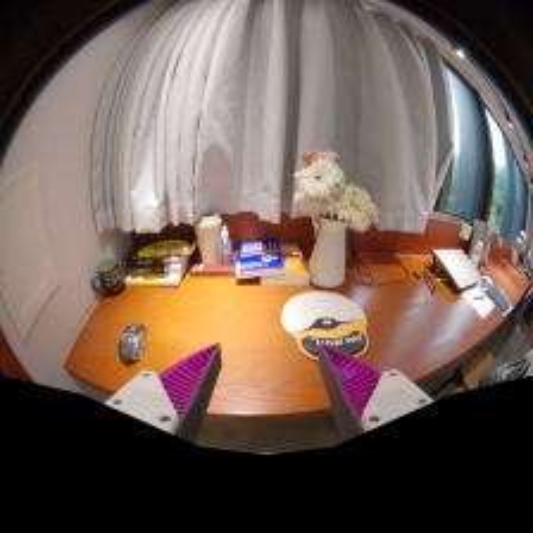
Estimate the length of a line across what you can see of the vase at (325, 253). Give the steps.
True size ~ 10.2 cm
Endpoints: (312, 253), (346, 253)
Size in the image = 346 - 312 = 34 px
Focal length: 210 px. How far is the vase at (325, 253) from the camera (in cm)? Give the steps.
Depth = focal length * true size / size in the image = 210 * 10.2 / 34 = 63.0 cm
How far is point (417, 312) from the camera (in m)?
0.51
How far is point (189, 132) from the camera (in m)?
0.43
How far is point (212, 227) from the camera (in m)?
0.62
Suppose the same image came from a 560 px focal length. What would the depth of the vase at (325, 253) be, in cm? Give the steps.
Depth = focal length * true size / size in the image = 560 * 10.2 / 34 = 168.0 cm
